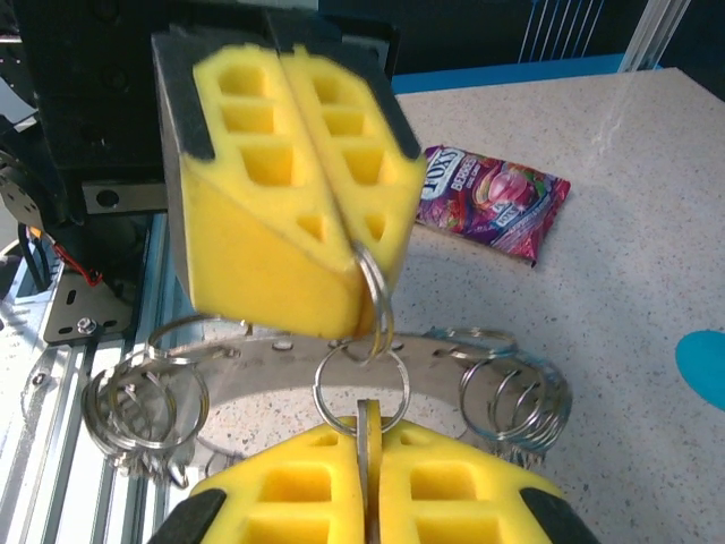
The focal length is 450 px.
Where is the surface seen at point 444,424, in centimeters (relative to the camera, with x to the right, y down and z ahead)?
(5.8, 10.7, 32.2)

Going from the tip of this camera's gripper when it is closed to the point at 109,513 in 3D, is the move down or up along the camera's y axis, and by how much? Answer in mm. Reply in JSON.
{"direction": "down", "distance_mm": 118}

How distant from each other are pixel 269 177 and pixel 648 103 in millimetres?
707

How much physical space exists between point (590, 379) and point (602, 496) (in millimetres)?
87

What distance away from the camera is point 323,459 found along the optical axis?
0.237ft

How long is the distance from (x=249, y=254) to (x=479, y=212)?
37.6 cm

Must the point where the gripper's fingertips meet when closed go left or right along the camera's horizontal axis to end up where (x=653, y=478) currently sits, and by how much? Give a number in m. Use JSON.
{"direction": "right", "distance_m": 0.195}

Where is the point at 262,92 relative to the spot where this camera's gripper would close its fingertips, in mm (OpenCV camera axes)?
(-23, -74, 2)

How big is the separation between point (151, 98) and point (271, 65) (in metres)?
0.038

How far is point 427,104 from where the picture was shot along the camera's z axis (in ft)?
1.980

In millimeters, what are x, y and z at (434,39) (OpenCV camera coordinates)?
(103, -348, 646)

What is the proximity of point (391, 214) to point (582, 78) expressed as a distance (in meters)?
0.715

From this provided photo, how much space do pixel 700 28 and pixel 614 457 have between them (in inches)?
26.32

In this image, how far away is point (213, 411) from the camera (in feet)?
1.067

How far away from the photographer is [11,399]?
32.9 cm

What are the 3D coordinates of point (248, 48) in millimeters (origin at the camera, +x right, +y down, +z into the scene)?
(-25, -50, 97)

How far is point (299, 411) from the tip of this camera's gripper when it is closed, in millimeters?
247

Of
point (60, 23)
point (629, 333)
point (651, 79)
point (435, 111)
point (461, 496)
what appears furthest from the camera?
point (651, 79)

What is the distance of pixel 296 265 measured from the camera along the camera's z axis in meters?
0.075

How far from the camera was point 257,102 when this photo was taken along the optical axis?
8.8 centimetres

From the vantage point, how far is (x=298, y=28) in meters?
0.108

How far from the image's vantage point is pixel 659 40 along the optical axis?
27.06 inches

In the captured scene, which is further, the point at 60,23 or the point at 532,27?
the point at 532,27

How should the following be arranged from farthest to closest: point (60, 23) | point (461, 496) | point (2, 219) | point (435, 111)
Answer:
1. point (435, 111)
2. point (2, 219)
3. point (60, 23)
4. point (461, 496)

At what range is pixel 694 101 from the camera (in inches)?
24.22

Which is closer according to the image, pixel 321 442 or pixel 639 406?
pixel 321 442

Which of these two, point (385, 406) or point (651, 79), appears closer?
point (385, 406)
